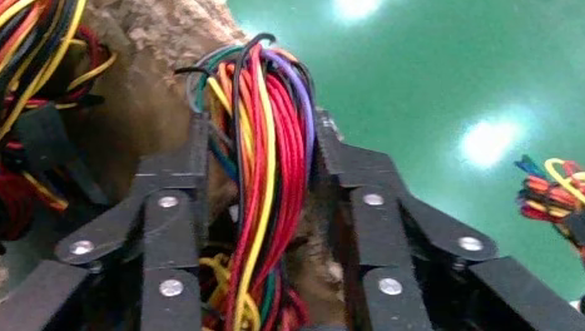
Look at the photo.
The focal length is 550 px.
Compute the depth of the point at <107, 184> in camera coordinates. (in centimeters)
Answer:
Approximately 23.8 cm.
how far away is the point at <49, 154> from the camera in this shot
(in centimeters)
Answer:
The point at <49, 154> sits about 18.4 cm away.
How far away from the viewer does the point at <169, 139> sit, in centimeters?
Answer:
Looks like 19.7 cm.
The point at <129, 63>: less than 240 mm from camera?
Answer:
yep
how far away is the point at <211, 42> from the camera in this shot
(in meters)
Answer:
Depth: 0.172 m.
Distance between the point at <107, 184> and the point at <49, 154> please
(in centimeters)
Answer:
Estimated: 5.5 cm.
